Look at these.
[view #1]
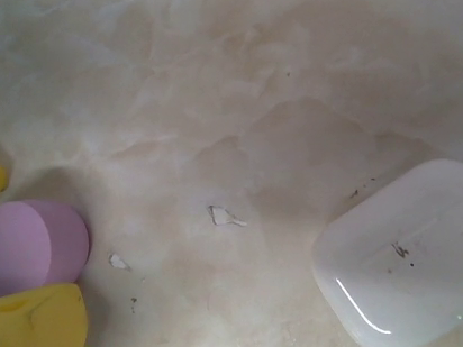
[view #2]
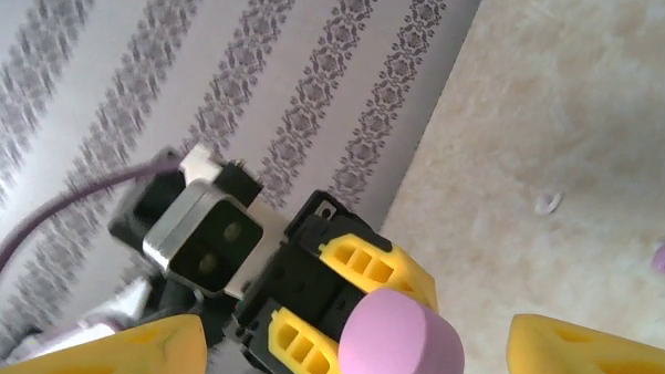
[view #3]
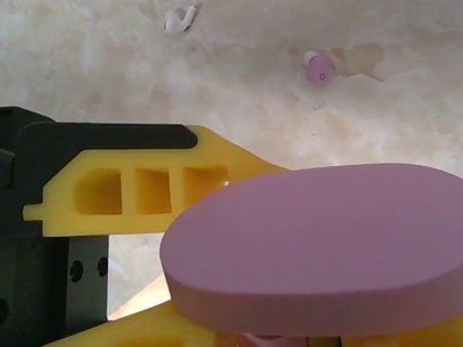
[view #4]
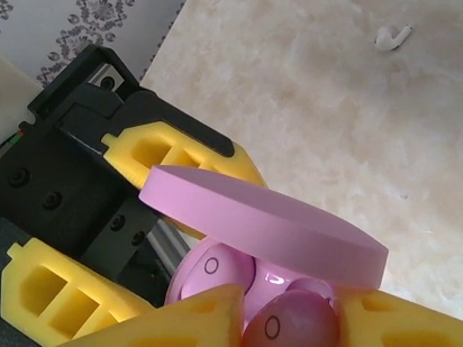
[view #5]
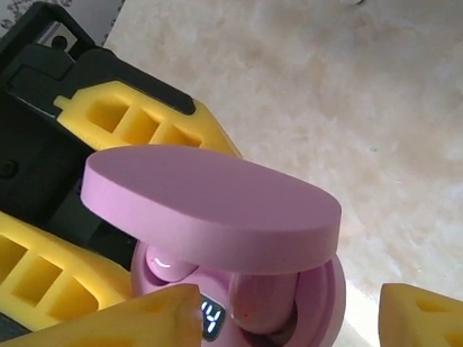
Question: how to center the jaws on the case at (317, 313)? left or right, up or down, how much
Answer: Right 6 millimetres and down 2 millimetres.

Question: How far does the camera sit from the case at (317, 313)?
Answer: 93 millimetres.

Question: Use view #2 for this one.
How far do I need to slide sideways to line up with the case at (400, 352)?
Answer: Right 16 millimetres.

